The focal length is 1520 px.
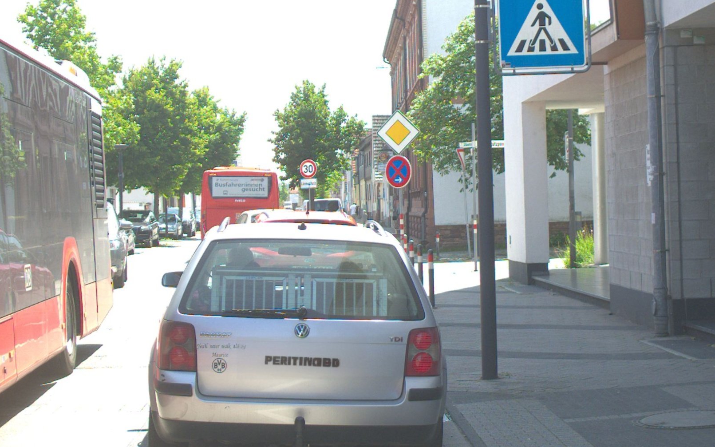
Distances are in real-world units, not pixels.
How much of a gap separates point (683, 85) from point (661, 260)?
7.05 ft

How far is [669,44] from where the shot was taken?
1585cm

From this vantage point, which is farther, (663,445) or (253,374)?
(663,445)

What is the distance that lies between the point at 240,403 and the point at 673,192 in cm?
880

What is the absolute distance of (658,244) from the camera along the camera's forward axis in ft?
56.0

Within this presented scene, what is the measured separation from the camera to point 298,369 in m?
7.89

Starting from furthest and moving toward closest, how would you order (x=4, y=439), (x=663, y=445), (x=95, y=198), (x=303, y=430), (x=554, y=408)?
(x=95, y=198), (x=554, y=408), (x=4, y=439), (x=663, y=445), (x=303, y=430)

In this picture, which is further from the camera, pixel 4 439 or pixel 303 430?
pixel 4 439

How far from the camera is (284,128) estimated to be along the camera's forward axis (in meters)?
50.0

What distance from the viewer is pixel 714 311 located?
1580cm

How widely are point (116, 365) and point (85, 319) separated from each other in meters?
0.55

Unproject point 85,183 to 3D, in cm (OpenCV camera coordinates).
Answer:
(-288, -42, 1608)

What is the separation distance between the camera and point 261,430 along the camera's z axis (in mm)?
7943

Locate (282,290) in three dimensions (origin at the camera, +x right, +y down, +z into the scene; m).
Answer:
(-0.43, 0.38, 8.61)

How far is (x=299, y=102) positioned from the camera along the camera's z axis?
5086 cm

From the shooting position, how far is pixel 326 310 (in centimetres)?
830

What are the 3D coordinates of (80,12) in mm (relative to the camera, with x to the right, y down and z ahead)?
(-9269, -7000, 50688)

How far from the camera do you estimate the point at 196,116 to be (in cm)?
7400

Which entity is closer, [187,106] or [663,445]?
[663,445]

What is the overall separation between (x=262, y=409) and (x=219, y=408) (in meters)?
0.23

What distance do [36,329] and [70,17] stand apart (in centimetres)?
4044

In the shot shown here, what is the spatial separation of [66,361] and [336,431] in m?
5.90

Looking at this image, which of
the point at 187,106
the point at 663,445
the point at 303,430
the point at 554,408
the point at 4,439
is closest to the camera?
the point at 303,430
